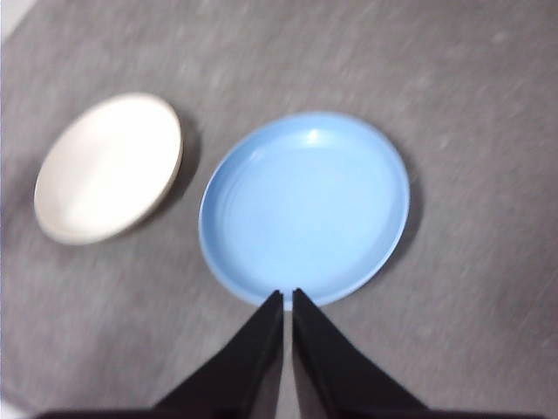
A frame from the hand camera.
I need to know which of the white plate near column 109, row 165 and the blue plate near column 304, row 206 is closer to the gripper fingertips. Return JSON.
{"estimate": "blue plate"}
